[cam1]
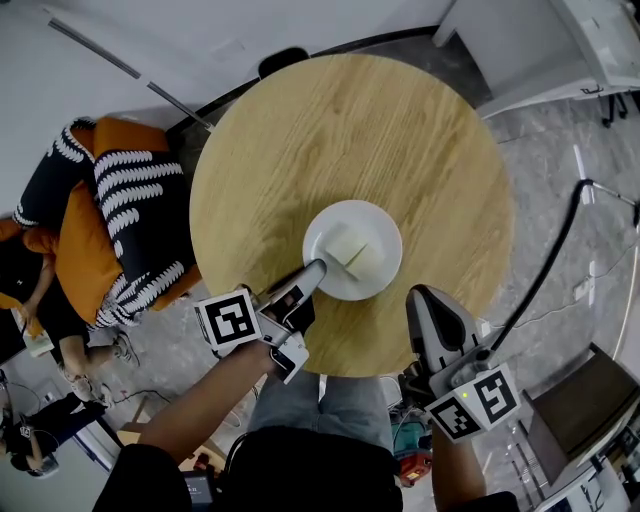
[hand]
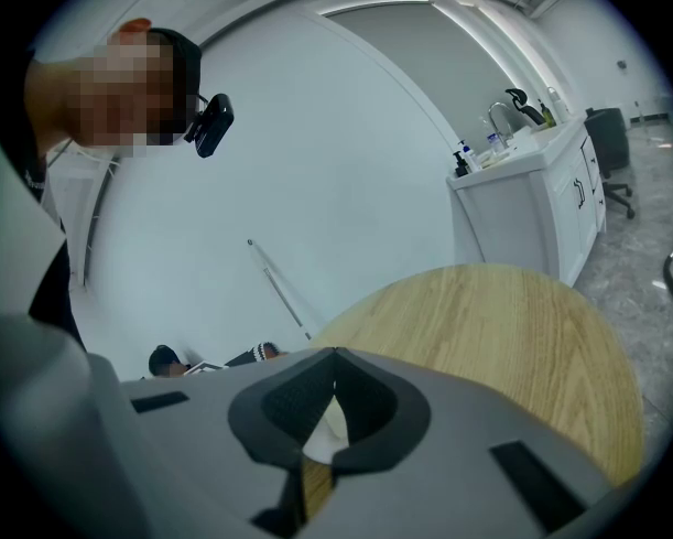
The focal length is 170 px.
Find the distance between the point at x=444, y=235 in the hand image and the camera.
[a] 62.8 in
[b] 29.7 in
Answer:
b
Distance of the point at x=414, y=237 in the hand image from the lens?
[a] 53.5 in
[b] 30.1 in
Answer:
b
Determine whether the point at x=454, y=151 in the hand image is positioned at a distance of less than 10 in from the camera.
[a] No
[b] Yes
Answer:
a
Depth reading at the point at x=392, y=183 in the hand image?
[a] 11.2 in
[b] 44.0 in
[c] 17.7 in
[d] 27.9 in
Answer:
d
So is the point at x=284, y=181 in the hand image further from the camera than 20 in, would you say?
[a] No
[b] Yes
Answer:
b
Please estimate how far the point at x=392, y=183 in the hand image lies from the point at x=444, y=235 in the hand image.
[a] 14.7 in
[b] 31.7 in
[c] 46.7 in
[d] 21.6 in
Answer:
a
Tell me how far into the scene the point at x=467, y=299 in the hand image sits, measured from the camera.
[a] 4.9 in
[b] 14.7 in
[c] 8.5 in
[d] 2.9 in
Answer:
c
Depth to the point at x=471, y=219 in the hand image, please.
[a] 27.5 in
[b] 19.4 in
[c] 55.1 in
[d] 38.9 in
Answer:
a
